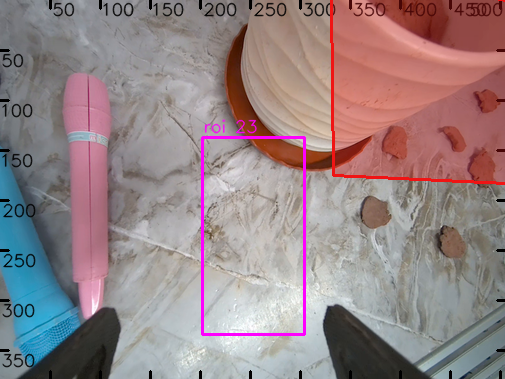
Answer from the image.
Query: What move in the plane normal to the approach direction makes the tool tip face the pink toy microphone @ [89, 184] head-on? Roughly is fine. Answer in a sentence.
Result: Adjust 5 inches left and 0 inches up.
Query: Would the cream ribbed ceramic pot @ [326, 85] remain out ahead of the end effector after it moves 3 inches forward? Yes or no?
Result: yes
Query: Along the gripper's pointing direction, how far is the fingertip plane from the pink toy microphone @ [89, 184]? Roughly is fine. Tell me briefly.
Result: About 5 inches.
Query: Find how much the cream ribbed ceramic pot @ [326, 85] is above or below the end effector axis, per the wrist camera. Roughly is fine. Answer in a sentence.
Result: You need 3 inches up.
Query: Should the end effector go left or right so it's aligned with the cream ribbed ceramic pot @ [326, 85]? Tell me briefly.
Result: Confirmed: right.
